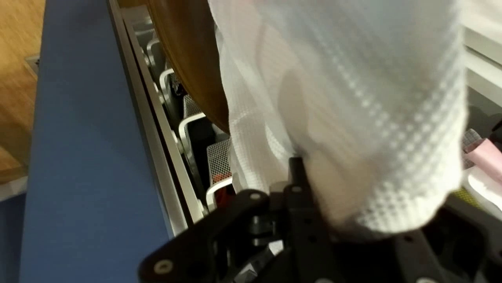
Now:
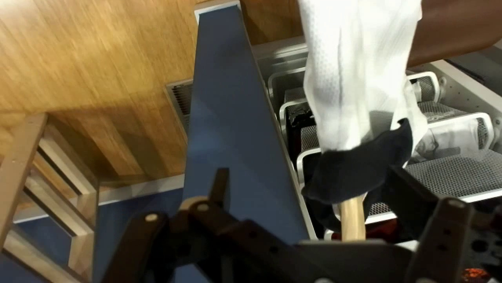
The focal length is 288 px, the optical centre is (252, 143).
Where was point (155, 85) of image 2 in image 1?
[11, 60]
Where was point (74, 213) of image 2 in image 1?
out of view
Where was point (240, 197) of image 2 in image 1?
[94, 173]
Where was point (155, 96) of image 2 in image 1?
[15, 73]
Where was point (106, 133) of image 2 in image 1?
out of view
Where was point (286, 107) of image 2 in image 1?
[167, 75]
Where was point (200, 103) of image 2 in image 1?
[49, 79]
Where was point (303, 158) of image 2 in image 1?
[186, 125]
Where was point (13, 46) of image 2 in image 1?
out of view
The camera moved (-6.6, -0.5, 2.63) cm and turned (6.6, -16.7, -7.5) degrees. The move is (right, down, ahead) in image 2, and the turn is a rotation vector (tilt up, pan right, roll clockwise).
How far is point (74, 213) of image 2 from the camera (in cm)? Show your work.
Same point in image 1: out of view, so can't triangulate
Depth ≈ 110.2 cm
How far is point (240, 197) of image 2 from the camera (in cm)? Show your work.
Same point in image 1: (94, 173)
Lens distortion: small
Corrected for the turn = (94, 173) rotated by (-6.6, 16.7, 7.5) degrees = (185, 188)
Shift in x = 185 − 240 = -55 px
Pixels from centre = 185 − 252 = -67 px
Depth = (focal length × move right − pixels from centre × move ahead) / shift = (288 × (-6.6) − (-67) × 2.63) / (-55) = (-1900.8 − (-176.21)) / (-55) = -1724.59 / (-55) = 31.4 cm
